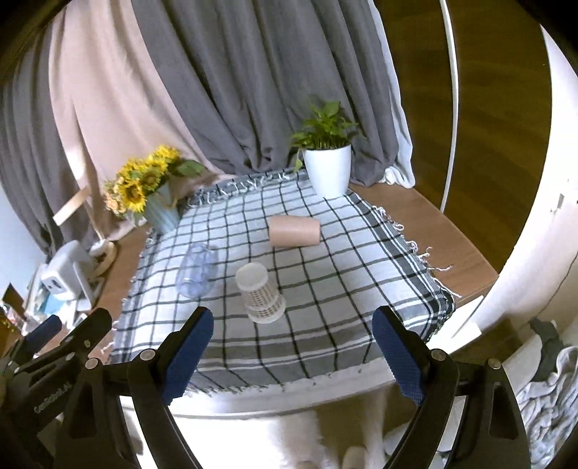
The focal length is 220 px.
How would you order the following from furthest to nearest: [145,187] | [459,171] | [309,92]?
[309,92] → [145,187] → [459,171]

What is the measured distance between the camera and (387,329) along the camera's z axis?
3.63 inches

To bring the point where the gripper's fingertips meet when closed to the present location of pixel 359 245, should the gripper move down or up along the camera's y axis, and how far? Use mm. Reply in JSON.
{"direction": "up", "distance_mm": 42}

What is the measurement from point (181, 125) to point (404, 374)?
0.854 m

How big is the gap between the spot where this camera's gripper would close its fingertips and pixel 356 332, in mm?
247

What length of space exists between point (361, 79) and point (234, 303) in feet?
2.069

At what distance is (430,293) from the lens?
346 millimetres

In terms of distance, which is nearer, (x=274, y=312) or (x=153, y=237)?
(x=274, y=312)

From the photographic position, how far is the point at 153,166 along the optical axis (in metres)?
0.523

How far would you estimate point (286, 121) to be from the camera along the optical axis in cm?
62.3

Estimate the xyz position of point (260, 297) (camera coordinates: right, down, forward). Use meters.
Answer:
(-0.050, 0.077, 0.338)

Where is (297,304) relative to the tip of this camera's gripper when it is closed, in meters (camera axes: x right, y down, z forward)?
(0.008, 0.066, 0.264)

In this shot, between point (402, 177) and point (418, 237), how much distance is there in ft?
0.919

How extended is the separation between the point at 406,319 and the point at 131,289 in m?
0.658

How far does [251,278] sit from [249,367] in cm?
15.3

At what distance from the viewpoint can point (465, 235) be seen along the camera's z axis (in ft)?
1.434

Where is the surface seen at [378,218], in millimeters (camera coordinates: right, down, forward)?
(214, -72, 524)

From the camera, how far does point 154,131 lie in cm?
56.2

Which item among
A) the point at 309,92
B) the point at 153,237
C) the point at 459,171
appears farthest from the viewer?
the point at 153,237

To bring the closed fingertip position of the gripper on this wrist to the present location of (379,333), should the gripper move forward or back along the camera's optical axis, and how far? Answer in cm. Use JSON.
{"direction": "back", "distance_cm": 2.9}

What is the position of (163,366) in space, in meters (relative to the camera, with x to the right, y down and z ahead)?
(-0.048, 0.044, 0.064)

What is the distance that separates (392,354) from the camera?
0.275ft

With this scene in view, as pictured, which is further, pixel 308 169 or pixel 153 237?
pixel 153 237

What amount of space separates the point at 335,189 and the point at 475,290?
46.0 cm

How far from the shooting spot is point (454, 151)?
0.392 m

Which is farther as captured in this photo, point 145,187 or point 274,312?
point 145,187

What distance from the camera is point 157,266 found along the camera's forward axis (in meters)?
0.545
